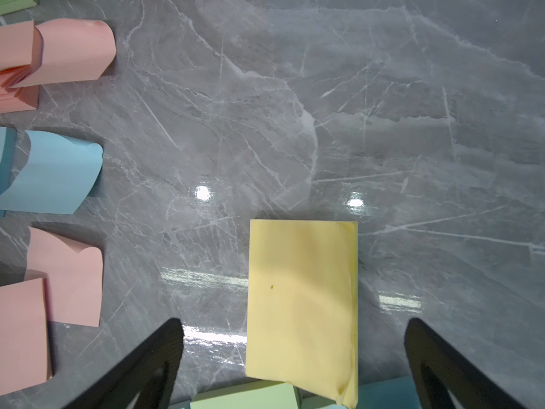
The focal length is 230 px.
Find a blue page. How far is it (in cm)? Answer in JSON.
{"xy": [52, 185], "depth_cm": 19.4}
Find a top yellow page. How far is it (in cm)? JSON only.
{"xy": [302, 310], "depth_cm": 15.1}
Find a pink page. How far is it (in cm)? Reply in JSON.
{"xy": [61, 260], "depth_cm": 19.7}
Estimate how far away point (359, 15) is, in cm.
17.7
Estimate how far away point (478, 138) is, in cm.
16.0
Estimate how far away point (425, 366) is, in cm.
8.3
